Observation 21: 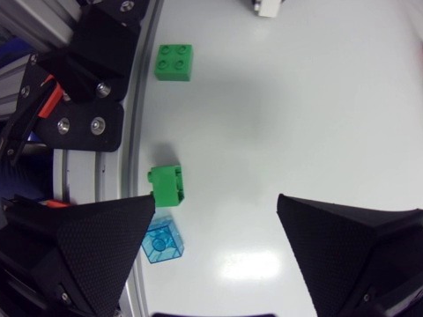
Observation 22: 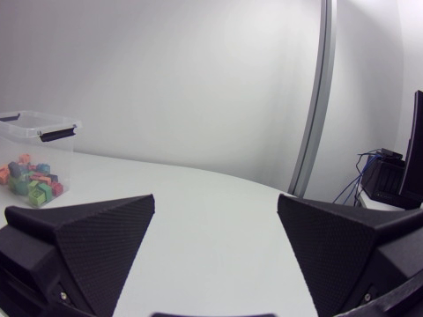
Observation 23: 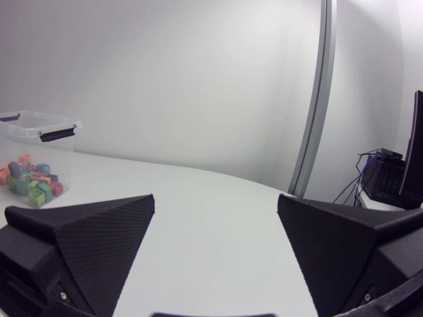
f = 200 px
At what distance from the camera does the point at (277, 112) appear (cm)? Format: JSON {"estimate_cm": 86.0}
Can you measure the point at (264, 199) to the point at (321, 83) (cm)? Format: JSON {"estimate_cm": 46.0}
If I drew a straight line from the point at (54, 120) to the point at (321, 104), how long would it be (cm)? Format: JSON {"estimate_cm": 84.2}
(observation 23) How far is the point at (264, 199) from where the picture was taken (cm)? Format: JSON {"estimate_cm": 62.1}
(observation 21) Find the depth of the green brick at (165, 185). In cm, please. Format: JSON {"estimate_cm": 15.0}
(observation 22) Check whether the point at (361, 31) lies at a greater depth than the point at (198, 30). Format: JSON {"estimate": true}
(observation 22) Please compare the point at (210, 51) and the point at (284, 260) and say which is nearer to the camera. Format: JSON {"estimate": "point at (284, 260)"}
